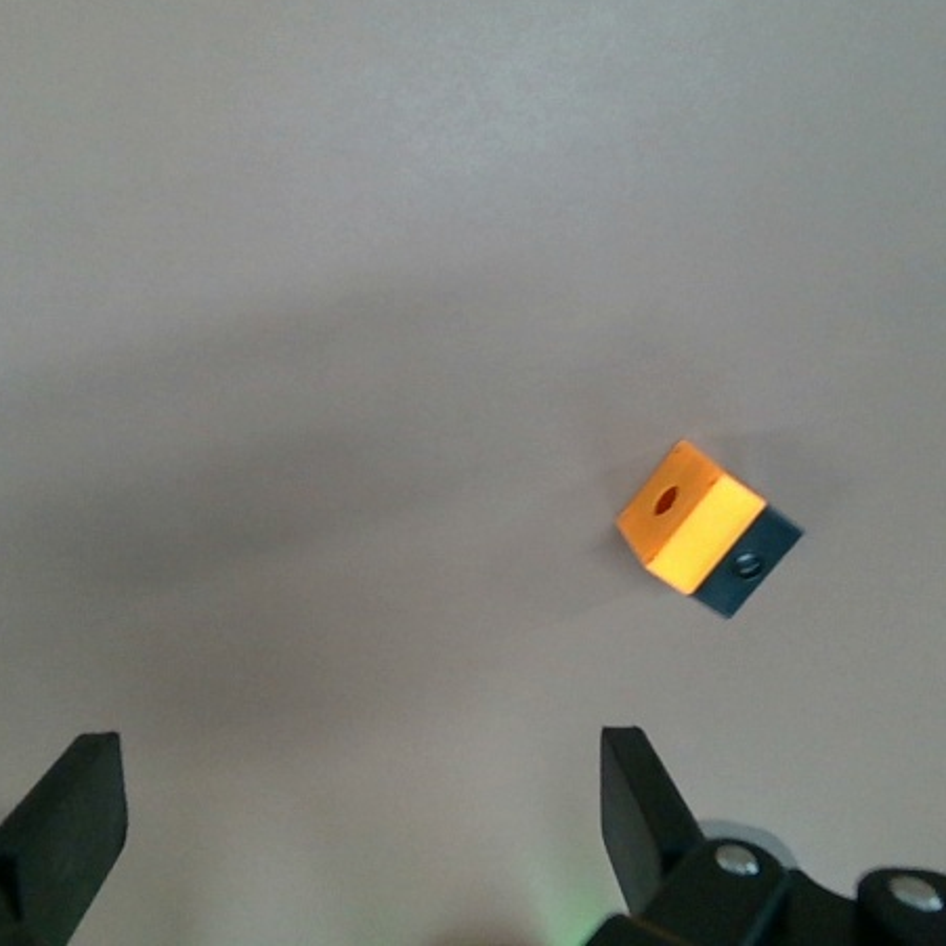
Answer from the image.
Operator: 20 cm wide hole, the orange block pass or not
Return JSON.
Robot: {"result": true}
